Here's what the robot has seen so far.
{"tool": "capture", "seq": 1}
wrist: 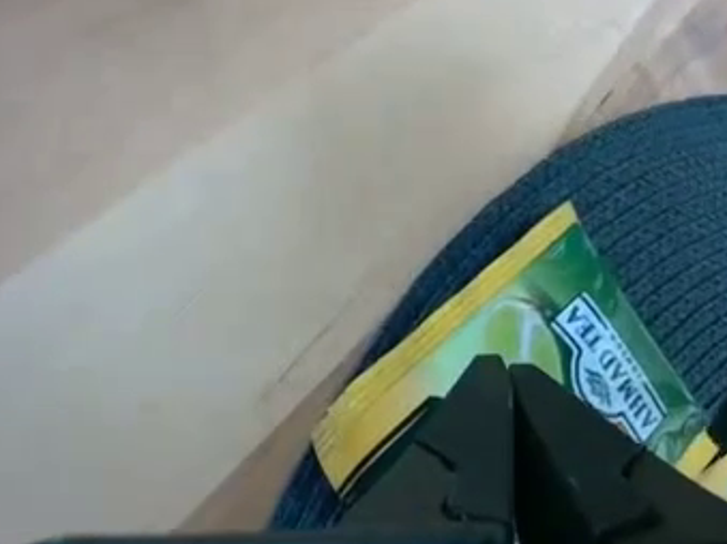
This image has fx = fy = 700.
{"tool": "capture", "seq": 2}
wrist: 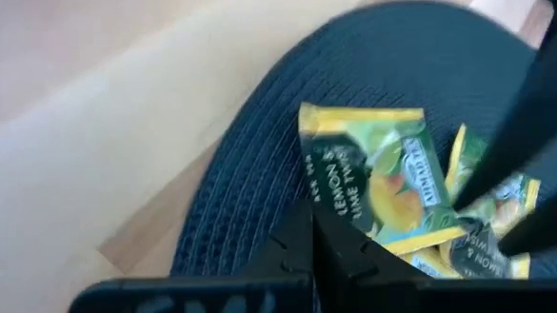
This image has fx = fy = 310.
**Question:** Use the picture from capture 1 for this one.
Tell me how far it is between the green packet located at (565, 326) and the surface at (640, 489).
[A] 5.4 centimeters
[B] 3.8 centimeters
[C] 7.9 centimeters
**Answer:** [C]

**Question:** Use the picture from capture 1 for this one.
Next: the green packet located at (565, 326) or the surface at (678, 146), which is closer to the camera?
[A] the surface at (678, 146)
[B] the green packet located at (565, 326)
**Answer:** [B]

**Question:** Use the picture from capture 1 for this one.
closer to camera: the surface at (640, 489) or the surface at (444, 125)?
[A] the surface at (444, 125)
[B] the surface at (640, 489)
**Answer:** [B]

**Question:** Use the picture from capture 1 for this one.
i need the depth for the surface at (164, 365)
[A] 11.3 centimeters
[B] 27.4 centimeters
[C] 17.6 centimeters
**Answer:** [A]

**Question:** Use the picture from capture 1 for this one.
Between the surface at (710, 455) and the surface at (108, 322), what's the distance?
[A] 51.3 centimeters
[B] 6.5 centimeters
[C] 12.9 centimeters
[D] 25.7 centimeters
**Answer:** [C]

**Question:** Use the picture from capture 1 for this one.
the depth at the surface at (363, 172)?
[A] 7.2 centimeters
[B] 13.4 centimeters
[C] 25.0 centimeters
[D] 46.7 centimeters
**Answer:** [B]

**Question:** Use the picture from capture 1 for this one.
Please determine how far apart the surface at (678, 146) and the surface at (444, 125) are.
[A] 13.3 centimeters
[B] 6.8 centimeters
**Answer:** [B]

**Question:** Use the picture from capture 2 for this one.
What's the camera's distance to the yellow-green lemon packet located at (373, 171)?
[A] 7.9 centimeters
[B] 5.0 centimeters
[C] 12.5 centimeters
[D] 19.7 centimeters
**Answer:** [C]

